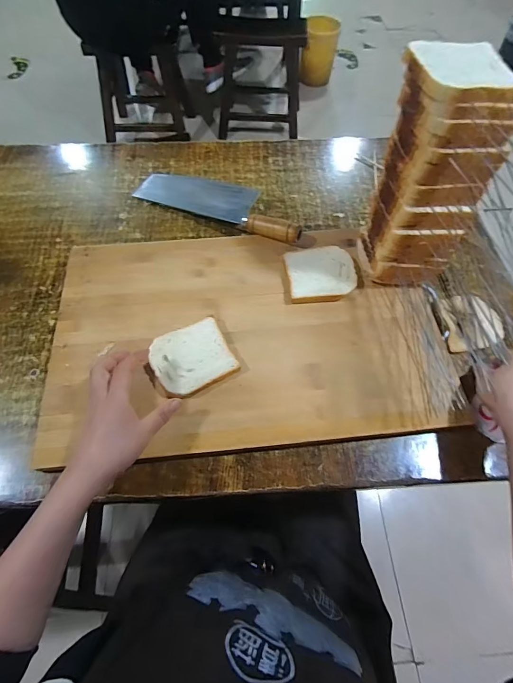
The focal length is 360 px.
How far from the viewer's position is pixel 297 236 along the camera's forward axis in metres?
0.56

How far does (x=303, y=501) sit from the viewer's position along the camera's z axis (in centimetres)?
56.6

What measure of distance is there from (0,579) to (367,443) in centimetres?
40.3

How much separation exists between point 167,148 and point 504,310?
0.68 m

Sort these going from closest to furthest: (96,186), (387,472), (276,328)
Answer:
1. (387,472)
2. (276,328)
3. (96,186)

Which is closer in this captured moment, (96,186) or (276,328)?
(276,328)

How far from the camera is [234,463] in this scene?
43.9 cm

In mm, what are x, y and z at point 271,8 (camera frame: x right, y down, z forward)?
(87, -1954, 2090)

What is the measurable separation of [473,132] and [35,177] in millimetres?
729

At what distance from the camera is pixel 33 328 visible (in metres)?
0.53

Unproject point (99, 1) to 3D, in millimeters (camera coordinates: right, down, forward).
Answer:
(-592, -1286, 1347)

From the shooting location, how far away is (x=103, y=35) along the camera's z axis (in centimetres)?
146.5

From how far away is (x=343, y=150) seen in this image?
2.367ft

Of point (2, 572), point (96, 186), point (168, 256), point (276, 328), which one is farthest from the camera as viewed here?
point (96, 186)

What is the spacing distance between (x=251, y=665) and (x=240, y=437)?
212 mm

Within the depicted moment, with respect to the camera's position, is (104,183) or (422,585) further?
(422,585)

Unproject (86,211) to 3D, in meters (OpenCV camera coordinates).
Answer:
(-0.304, -0.231, 0.635)

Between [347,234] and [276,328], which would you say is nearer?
[276,328]

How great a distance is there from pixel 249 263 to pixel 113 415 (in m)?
0.31

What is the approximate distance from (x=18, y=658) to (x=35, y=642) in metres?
0.01

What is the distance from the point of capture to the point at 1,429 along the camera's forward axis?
45.8 cm

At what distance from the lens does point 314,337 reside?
49.8 cm

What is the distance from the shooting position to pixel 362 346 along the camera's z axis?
1.609 feet
